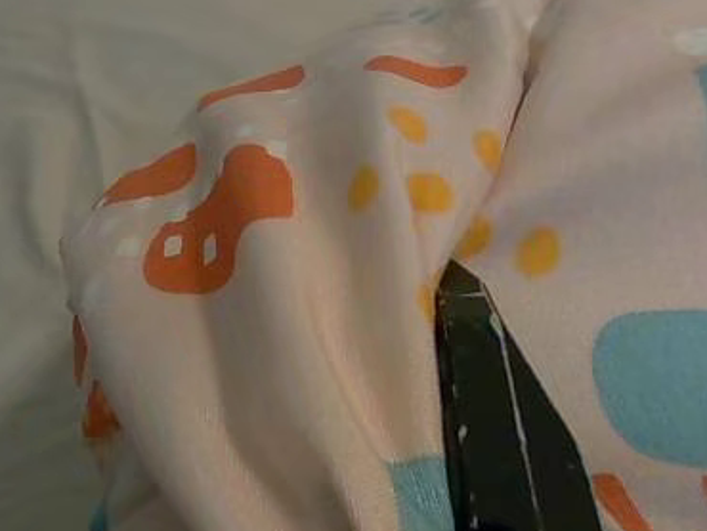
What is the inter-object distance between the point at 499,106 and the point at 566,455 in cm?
6.8

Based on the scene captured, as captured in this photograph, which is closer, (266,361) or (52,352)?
(266,361)

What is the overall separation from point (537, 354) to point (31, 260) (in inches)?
19.43

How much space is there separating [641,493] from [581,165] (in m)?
0.054

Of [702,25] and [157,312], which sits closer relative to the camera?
[157,312]

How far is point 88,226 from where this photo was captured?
0.115 meters

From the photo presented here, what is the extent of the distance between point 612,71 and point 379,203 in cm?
6.3

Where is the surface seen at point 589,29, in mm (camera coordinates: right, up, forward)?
(44, 44, 143)

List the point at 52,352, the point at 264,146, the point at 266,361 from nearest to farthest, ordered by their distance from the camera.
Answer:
the point at 266,361 → the point at 264,146 → the point at 52,352

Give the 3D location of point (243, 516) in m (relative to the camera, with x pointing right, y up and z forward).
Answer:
(-0.010, -0.023, 0.073)

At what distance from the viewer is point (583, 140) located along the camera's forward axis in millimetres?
128

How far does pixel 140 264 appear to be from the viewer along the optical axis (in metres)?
0.103

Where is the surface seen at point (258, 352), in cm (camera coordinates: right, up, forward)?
(-1.0, -0.9, 8.3)

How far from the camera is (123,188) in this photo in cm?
12.4

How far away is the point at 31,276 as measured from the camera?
52.6 centimetres

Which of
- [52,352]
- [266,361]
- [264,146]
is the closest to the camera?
[266,361]

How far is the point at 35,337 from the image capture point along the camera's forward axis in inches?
19.69

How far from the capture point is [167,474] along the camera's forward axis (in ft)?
0.253

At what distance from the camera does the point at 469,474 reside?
0.238 feet

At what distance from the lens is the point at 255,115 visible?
0.402 ft

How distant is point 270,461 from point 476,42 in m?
0.090

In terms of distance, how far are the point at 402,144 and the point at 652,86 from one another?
5.4 centimetres

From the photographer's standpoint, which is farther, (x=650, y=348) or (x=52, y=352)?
(x=52, y=352)
